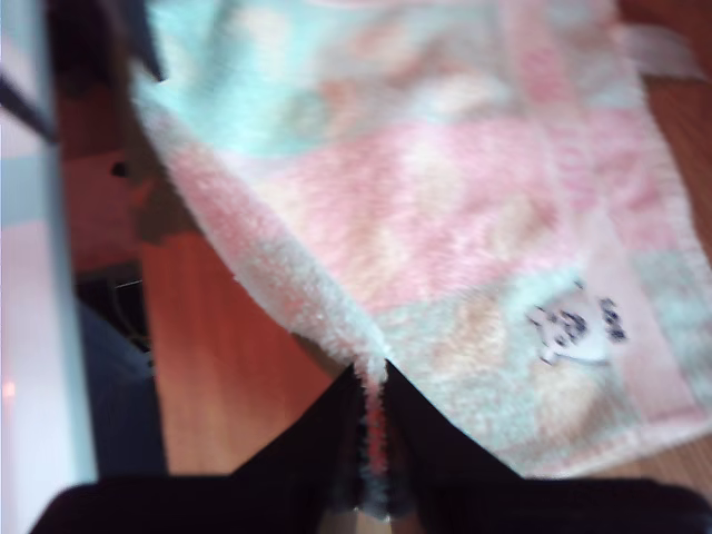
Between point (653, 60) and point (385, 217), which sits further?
point (653, 60)

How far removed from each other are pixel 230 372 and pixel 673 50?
27.7 cm

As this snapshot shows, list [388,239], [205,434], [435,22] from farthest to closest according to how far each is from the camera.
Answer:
1. [435,22]
2. [388,239]
3. [205,434]

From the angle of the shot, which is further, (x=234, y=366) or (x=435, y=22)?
(x=435, y=22)

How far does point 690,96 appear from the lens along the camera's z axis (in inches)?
10.19

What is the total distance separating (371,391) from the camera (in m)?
0.114

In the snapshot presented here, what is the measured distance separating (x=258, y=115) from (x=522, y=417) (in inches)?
6.85

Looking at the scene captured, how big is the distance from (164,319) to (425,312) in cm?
10.9

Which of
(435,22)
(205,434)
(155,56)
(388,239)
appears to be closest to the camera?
(155,56)

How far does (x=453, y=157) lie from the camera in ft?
0.783

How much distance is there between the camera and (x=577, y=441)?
203 mm

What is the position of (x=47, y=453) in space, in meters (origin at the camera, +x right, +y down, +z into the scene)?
(-0.118, 0.068, 0.188)

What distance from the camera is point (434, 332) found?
0.212 meters

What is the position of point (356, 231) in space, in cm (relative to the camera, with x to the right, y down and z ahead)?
(-0.3, -1.7, 22.1)

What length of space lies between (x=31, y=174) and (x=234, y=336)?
0.382 ft

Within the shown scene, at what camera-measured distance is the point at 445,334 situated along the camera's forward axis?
0.212 metres

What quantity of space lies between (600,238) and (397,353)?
0.108 meters

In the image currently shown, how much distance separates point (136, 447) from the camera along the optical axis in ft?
0.643

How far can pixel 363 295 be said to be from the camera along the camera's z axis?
213 millimetres

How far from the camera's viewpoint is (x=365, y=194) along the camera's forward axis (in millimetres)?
227

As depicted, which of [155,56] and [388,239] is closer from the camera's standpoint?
[155,56]

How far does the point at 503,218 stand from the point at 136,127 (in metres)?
0.174

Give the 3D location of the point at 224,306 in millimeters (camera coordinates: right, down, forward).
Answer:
(-58, 15, 211)
